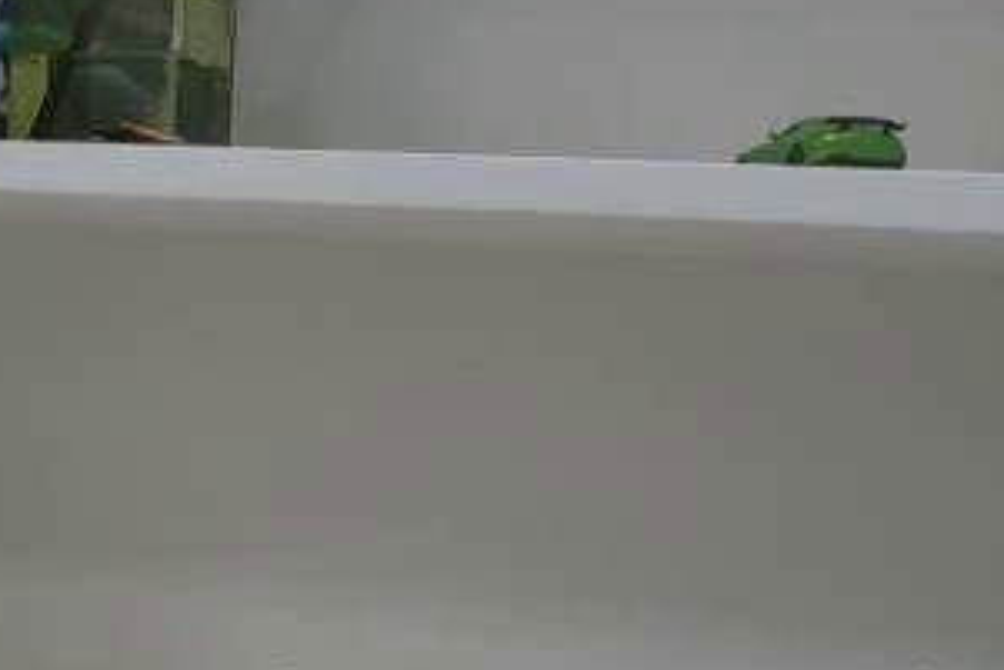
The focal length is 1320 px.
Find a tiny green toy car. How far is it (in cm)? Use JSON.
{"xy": [822, 138], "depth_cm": 43.9}
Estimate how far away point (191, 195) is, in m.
0.449
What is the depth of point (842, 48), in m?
0.626
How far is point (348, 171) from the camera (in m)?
0.434
